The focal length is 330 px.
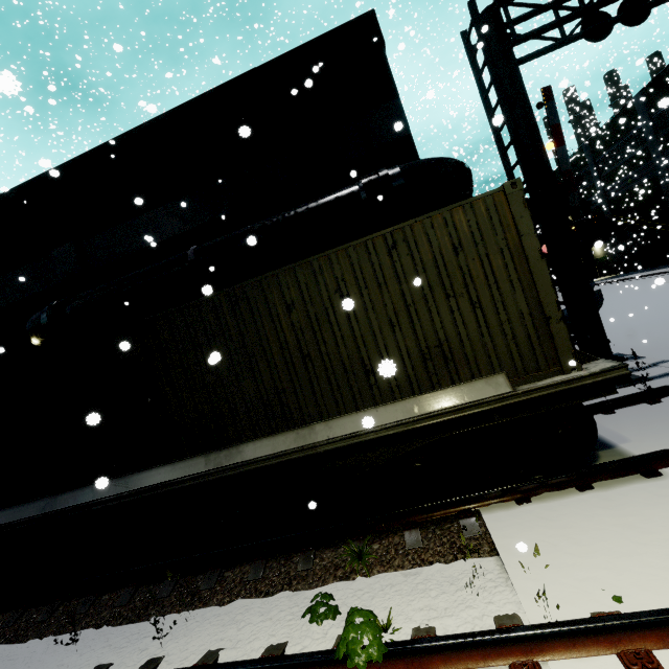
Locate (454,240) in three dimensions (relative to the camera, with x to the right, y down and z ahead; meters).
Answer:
(1.65, -1.29, 4.60)

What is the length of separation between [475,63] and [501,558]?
401 inches

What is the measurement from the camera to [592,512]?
12.7 feet

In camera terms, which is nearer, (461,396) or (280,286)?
(461,396)

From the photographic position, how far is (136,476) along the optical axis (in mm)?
5578

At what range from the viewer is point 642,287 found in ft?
75.3

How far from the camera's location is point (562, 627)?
8.39 ft

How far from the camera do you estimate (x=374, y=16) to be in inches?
352

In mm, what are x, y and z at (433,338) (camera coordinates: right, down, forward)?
(1399, 52, 4738)

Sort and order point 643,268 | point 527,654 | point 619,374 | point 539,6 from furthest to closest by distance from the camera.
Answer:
point 643,268 > point 539,6 > point 619,374 > point 527,654

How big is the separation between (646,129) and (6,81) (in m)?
42.6

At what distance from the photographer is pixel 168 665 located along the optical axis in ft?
12.0

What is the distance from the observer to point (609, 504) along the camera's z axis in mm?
3926

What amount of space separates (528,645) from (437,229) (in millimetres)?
4401

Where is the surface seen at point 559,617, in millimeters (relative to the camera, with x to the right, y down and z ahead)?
(1910, 2397, 2836)

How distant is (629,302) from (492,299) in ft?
66.5

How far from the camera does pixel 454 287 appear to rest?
15.3ft

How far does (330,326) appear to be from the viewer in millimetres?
4973

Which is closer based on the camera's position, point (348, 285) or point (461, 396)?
point (461, 396)

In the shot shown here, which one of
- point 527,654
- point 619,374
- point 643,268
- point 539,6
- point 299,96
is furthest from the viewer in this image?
point 643,268

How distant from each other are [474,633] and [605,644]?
3.03 feet

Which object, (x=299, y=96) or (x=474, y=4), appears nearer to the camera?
(x=474, y=4)

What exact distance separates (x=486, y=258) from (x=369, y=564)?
4342 mm
